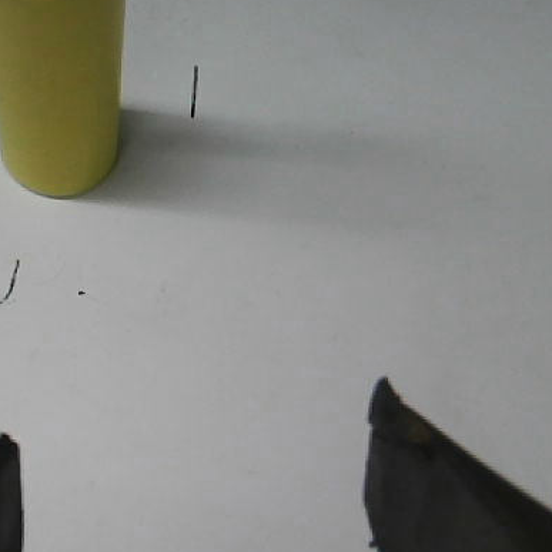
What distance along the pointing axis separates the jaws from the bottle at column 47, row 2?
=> 17.5 cm
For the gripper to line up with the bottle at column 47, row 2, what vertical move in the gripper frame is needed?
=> up by 7.2 cm
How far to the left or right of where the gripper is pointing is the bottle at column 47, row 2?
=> left by 5.0 cm
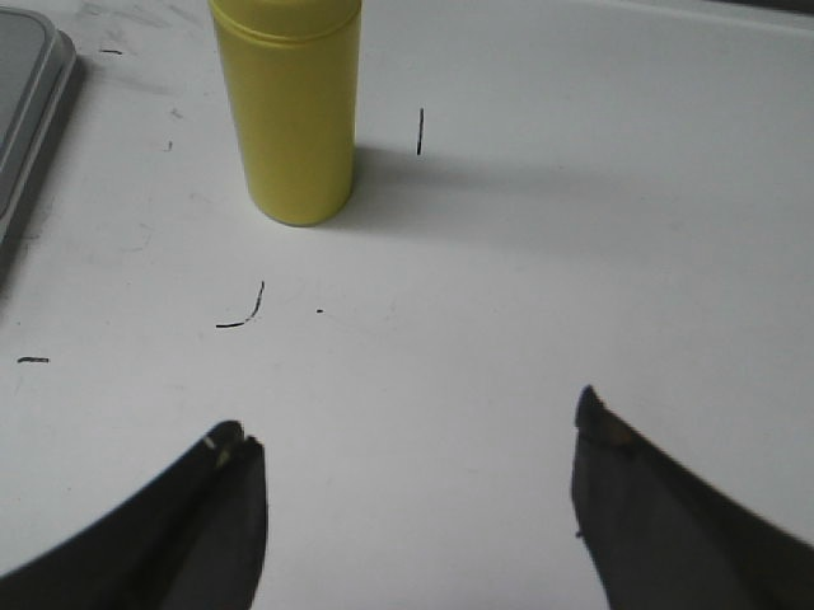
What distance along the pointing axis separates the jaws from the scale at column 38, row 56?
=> 28.6 cm
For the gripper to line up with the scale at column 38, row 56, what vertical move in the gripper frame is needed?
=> up by 6.9 cm
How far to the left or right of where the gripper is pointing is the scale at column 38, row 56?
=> left by 21.4 cm
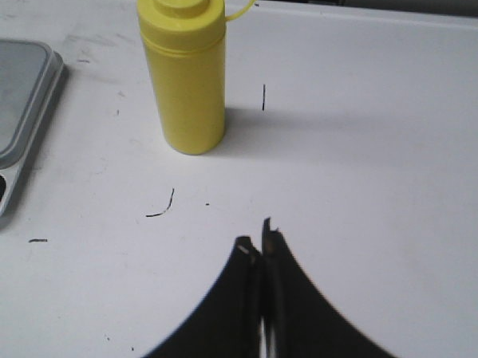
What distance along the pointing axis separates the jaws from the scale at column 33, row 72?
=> 29.3 cm
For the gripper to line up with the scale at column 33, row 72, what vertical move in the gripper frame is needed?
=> up by 1.2 cm
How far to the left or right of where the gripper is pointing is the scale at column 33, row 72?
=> left by 22.0 cm
